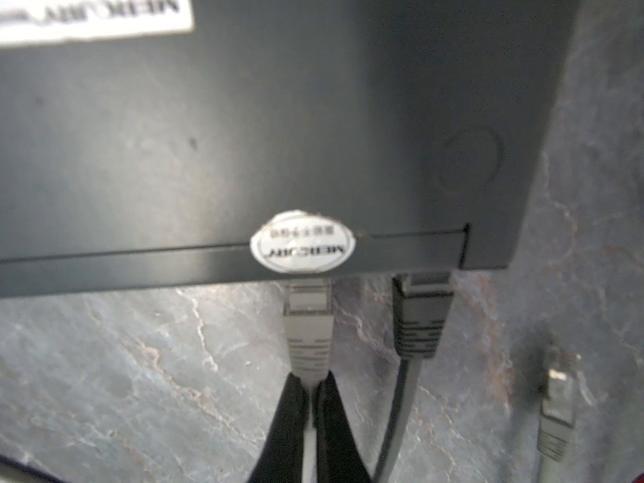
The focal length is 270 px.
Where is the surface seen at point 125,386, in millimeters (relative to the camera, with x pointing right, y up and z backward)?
(-76, -52, -102)

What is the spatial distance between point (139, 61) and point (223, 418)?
0.396ft

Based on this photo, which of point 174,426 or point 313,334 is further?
point 174,426

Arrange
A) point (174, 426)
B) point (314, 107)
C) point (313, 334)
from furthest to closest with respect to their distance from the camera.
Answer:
point (174, 426)
point (313, 334)
point (314, 107)

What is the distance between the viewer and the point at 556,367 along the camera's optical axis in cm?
9.8

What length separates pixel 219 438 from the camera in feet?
0.39

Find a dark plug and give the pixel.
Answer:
(420, 317)

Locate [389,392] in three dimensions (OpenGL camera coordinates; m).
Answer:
(0.026, -0.055, -0.110)

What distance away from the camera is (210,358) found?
3.86 inches

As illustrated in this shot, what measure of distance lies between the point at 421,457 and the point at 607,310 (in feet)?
0.31

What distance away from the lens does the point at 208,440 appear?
0.12 meters

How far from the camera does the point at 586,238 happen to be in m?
0.09

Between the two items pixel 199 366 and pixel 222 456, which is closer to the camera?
pixel 199 366

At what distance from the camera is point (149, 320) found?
0.293 feet

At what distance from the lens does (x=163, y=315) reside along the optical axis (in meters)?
0.09

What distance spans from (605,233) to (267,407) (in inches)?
4.98

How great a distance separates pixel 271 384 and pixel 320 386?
0.112 ft

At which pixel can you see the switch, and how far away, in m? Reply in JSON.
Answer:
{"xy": [209, 147], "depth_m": 0.044}

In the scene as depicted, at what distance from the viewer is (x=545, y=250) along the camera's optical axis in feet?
0.28
